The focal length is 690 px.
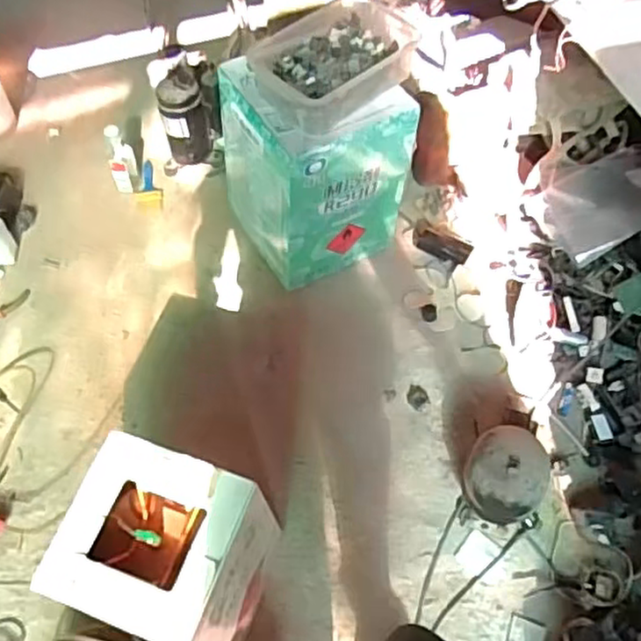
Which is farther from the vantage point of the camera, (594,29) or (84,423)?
(84,423)

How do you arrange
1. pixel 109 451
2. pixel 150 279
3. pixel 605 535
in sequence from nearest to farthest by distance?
pixel 109 451 < pixel 605 535 < pixel 150 279

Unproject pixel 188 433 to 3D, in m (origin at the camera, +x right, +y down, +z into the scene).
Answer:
(-0.286, 0.244, 1.486)

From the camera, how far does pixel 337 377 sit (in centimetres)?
155.3

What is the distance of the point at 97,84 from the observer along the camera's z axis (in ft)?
6.848

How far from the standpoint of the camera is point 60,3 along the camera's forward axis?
6.843 feet

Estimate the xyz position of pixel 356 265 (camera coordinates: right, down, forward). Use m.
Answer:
(0.087, -0.135, 1.686)

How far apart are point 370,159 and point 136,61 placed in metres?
1.036

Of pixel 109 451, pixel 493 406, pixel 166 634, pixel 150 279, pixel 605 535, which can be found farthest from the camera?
pixel 150 279

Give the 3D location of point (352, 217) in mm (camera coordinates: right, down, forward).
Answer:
(71, -230, 1532)

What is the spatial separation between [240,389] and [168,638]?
678mm

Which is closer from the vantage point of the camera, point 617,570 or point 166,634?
point 166,634

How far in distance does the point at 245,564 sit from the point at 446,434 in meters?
0.573

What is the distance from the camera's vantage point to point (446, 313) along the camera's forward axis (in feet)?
5.275

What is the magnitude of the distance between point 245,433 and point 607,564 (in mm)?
771

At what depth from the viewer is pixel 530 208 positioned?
5.263 feet

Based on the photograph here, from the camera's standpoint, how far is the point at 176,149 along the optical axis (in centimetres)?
180.3

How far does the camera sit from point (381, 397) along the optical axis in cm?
153.2

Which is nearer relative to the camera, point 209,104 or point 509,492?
point 509,492

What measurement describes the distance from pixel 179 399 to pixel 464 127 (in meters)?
0.938

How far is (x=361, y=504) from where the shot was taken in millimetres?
1423

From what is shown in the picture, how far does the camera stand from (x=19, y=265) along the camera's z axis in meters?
1.733

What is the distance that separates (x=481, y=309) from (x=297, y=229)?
0.484 metres
